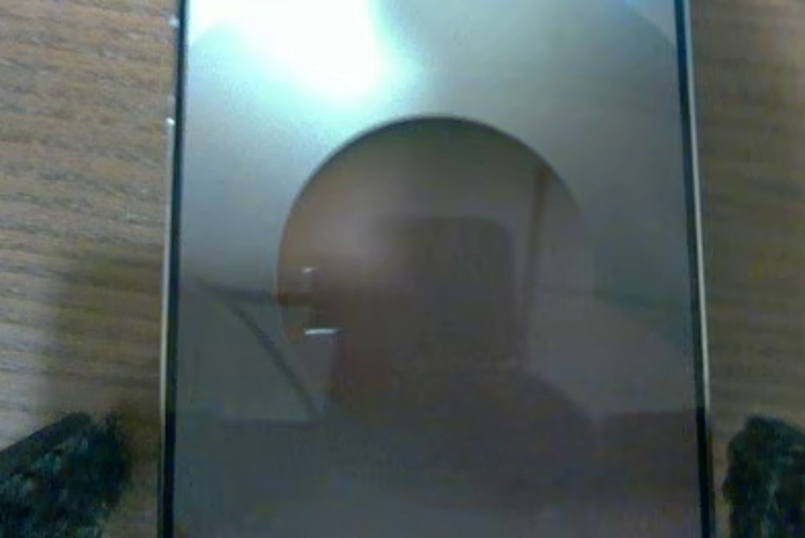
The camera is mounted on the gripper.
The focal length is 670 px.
Need to align with the phone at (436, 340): what's my horizontal and vertical correction? Round it.
Answer: 0 cm right, 1 cm up
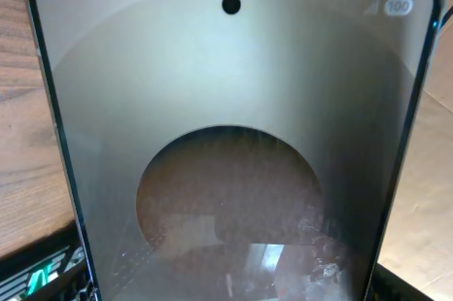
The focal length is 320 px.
Need to align with the phone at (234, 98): what's my horizontal and vertical correction?
(1) 0 cm right, 5 cm down (2) 0 cm right, 5 cm up
Answer: (2) 0 cm right, 5 cm up
